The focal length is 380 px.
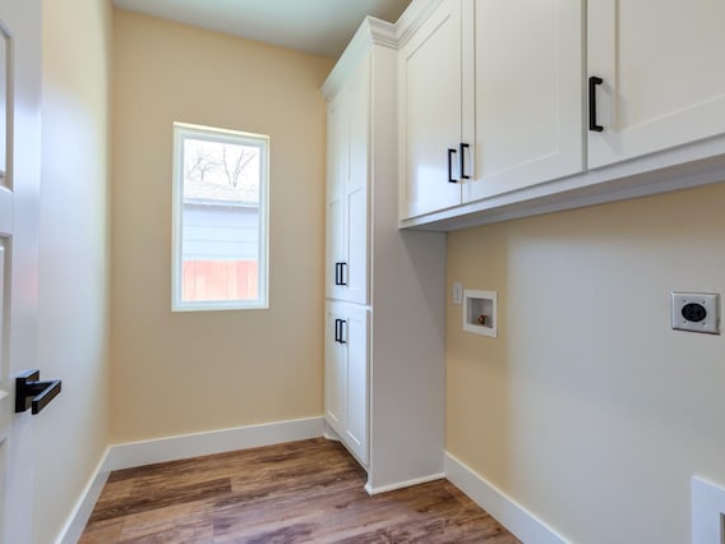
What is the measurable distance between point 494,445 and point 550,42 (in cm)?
177

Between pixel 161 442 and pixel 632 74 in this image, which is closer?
pixel 632 74

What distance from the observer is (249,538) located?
177 cm

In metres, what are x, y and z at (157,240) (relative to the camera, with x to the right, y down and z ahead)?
(-1.36, -0.21, 2.51)

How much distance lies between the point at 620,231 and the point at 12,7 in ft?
6.11

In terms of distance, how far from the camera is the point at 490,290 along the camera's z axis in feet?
6.38

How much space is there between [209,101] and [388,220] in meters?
1.60

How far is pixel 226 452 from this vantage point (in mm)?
2624

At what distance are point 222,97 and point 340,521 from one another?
2.75 meters

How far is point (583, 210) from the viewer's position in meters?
1.50

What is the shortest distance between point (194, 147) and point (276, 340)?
4.94 ft

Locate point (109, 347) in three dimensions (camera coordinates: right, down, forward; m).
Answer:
(-1.60, 0.48, 2.38)

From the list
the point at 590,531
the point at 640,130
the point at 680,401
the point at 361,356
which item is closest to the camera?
the point at 640,130

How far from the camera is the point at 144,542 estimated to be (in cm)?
175

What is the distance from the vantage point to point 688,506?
115cm

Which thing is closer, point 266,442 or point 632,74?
point 632,74

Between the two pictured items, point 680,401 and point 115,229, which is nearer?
point 680,401

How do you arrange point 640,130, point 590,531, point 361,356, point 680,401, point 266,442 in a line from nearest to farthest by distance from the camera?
point 640,130 < point 680,401 < point 590,531 < point 361,356 < point 266,442

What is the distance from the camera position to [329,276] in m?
2.81

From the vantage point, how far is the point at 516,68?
134 centimetres

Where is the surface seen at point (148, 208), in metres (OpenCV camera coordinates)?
(-1.41, -0.42, 2.50)

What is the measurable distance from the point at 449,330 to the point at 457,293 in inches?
9.2

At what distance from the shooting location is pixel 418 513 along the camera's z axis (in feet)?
6.28
